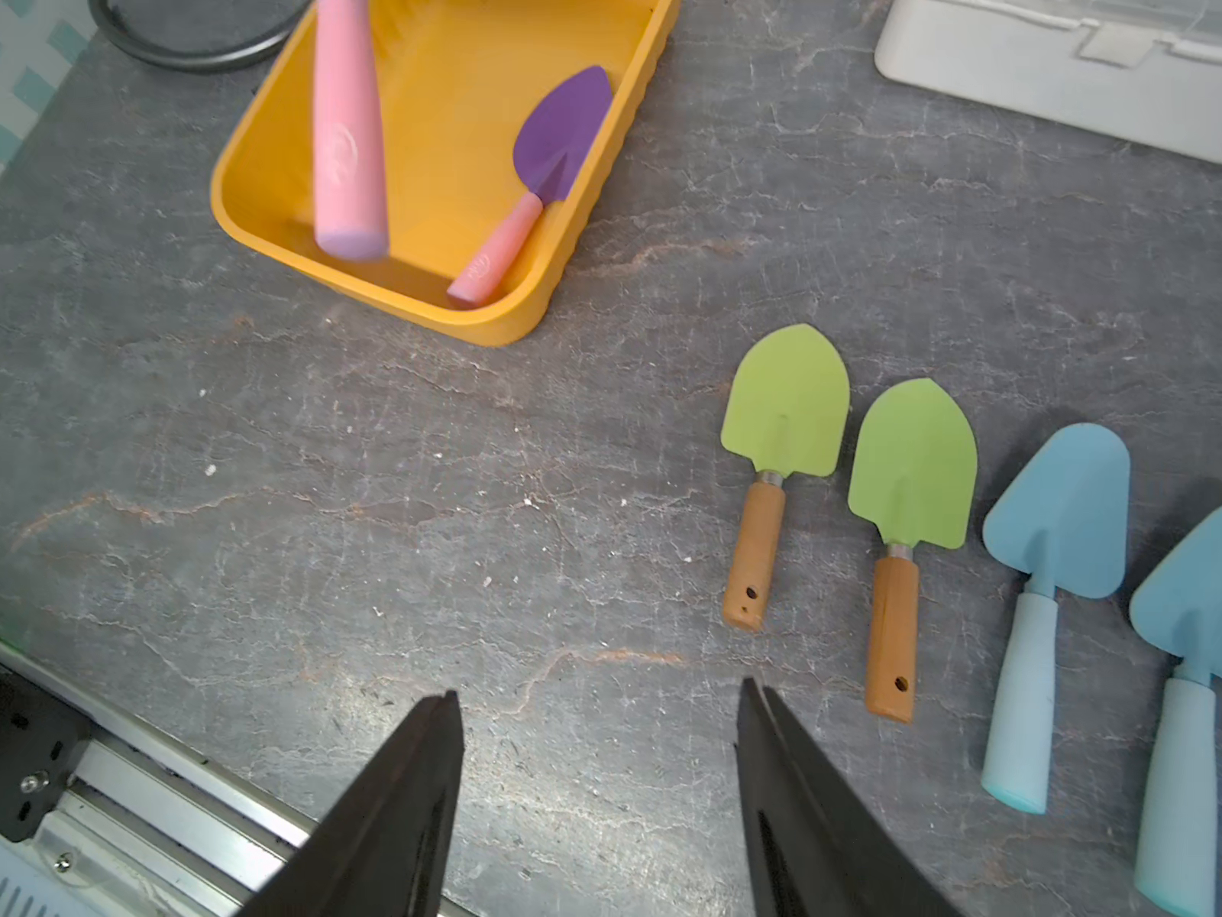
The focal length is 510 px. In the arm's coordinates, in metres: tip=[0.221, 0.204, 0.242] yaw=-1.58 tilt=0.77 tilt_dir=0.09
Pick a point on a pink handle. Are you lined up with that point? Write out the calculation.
Pink handle: at (348, 106)
Going straight down, the gripper lands at: (628, 653)
Error right in the picture ≈ -0.092 m
Error up in the picture ≈ 0.182 m
Picture right, in the arm's axes = (cos(yaw), sin(yaw)) = (cos(-1.58), sin(-1.58)) = (-0.009, -1.000)
Picture up, in the arm's axes = (-sin(yaw), cos(yaw)) = (1.000, -0.009)
Move = error right · picture right + error up · picture up = -0.092 · (-0.009, -1.000) + 0.182 · (1.000, -0.009) = (0.183, 0.090) m
Goal = tip + move = (0.221, 0.204) + (0.183, 0.090) = (0.404, 0.294) m
Length of the move = √(0.183² + 0.090²) = 0.204 m
Lined up (within 0.02 m)? 0.204 ≥ 0.02, so no
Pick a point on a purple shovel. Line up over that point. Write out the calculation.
Purple shovel: at (557, 135)
Going straight down, the gripper lands at: (628, 653)
Error right in the picture ≈ -0.050 m
Error up in the picture ≈ 0.354 m
Picture right, in the arm's axes = (cos(yaw), sin(yaw)) = (cos(-1.58), sin(-1.58)) = (-0.009, -1.000)
Picture up, in the arm's axes = (-sin(yaw), cos(yaw)) = (1.000, -0.009)
Move = error right · picture right + error up · picture up = -0.050 · (-0.009, -1.000) + 0.354 · (1.000, -0.009) = (0.354, 0.047) m
Goal = tip + move = (0.221, 0.204) + (0.354, 0.047) = (0.575, 0.251) m
Length of the move = √(0.354² + 0.047²) = 0.357 m
Lined up to begin with (within 0.02 m)? 0.357 ≥ 0.02, so no
